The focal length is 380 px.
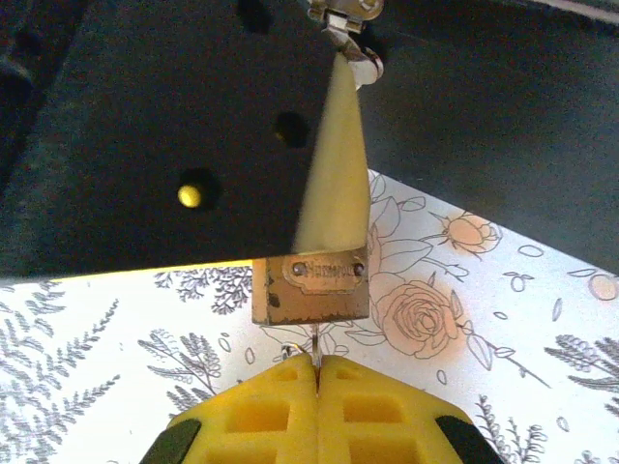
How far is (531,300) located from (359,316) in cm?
7.7

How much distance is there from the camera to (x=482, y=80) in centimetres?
9.2

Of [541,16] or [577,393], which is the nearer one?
[541,16]

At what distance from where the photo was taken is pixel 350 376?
8.0 centimetres

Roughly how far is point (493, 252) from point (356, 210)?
0.292ft

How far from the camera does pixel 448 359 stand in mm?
127

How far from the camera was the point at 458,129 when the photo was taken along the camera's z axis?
110mm

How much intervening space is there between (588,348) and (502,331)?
27mm

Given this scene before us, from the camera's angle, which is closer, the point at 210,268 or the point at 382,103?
the point at 382,103

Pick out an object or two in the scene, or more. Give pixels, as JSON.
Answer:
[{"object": "key", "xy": [315, 345]}]

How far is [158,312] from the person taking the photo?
0.14 meters

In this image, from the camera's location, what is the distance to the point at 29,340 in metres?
0.14

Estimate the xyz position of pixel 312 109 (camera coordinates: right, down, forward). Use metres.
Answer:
(0.000, -0.019, 0.058)

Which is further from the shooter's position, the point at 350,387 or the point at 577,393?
the point at 577,393

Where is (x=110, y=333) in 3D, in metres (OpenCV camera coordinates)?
(-0.076, 0.038, 0.142)

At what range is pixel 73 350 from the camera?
0.14m

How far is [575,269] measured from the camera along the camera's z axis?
0.13 meters
